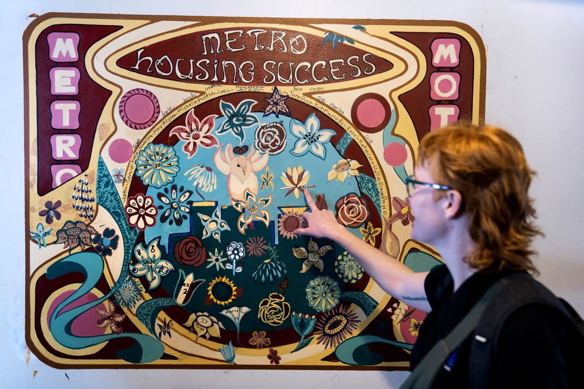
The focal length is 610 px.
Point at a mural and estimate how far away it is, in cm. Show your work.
Position in the image: (227, 185)
Opposite edges: (27, 245), (483, 108)
Span in the image = √((483 − 27)² + (245 − 108)²) = 476 px
True span ≈ 141.4 cm
Distance = focal length × true span / span in the image = 610 × 141.4 / 476 = 181.2 cm
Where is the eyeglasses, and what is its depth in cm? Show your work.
Position in the image: (415, 183)
Opposite edges: (405, 184), (452, 188)
Span in the image = √((452 − 405)² + (188 − 184)²) = 47 px
True span ≈ 10.9 cm
Distance = focal length × true span / span in the image = 610 × 10.9 / 47 = 141.5 cm
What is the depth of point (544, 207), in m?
1.809
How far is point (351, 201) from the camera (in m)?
1.799
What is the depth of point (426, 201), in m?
1.370
